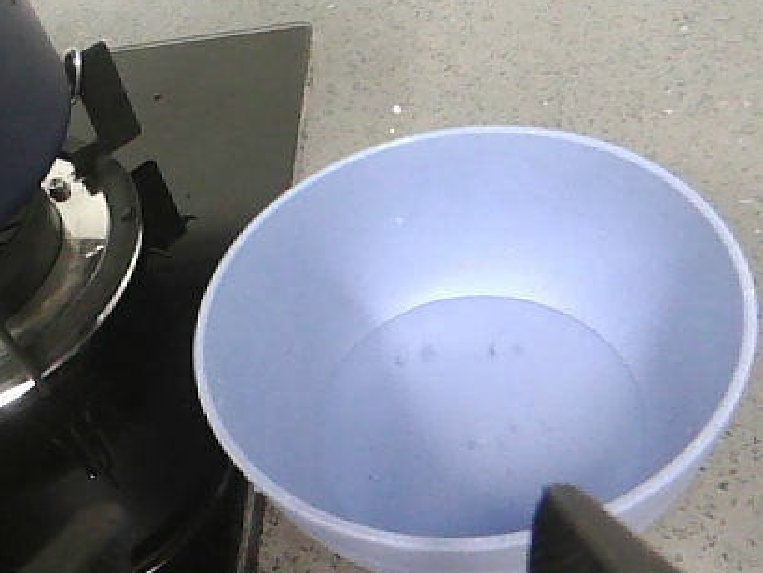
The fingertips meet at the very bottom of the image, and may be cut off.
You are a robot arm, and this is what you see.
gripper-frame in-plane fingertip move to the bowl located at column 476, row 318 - 5.4 centimetres to the right and 4.5 centimetres down
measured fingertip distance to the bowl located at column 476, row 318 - 21.7 centimetres
